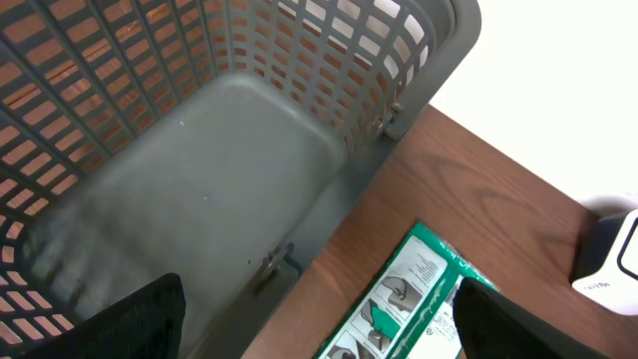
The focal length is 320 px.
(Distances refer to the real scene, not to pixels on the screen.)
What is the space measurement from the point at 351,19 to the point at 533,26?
243mm

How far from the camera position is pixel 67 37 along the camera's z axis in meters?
0.270

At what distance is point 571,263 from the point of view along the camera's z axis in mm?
479

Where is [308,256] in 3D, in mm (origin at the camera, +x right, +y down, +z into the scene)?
(-6, 36, 151)

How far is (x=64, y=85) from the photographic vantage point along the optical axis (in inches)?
11.49

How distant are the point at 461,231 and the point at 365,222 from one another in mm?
145

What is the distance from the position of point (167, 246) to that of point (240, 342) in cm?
30.2

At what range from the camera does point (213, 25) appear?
40.1 cm

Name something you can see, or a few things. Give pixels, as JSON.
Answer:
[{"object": "grey mesh basket", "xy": [298, 119]}]

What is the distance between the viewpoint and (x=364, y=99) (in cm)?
37.9

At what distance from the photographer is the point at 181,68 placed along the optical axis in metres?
0.406

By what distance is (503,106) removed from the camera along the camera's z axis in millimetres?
487

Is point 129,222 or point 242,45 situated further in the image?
point 242,45

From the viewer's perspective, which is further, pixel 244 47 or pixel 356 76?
pixel 244 47

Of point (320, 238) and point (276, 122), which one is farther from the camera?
point (276, 122)

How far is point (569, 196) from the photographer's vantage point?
20.89 inches

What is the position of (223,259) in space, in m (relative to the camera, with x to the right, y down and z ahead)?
(-0.120, 0.098, 0.397)

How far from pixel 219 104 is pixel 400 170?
0.941 feet
